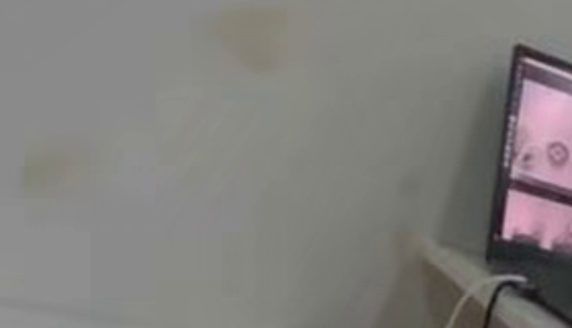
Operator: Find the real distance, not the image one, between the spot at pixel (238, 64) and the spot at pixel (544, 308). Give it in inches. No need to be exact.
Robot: About 15 in, straight-line.
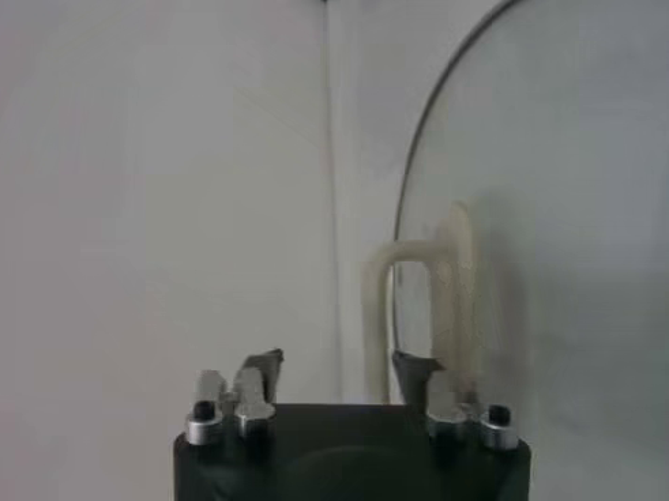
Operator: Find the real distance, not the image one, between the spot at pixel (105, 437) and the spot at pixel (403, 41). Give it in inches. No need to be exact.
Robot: About 20 in, straight-line.
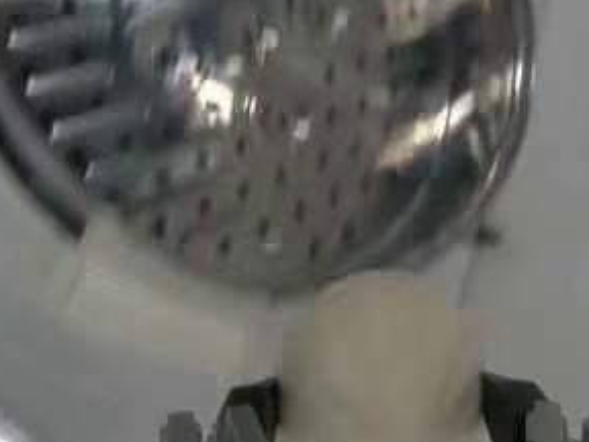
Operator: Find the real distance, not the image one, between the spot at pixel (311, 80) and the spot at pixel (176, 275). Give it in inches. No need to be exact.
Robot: About 6 in, straight-line.
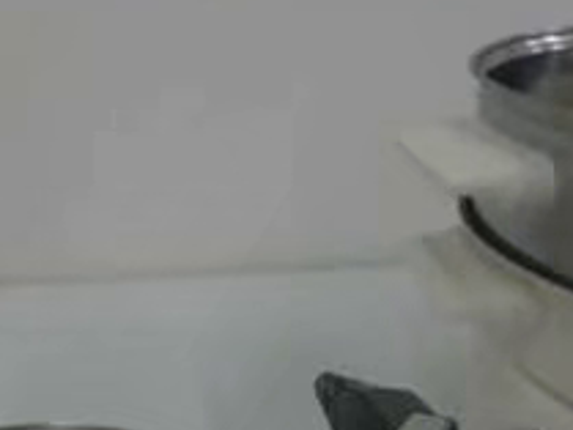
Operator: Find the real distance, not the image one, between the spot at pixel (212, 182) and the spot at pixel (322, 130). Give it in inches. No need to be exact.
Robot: About 4 in, straight-line.
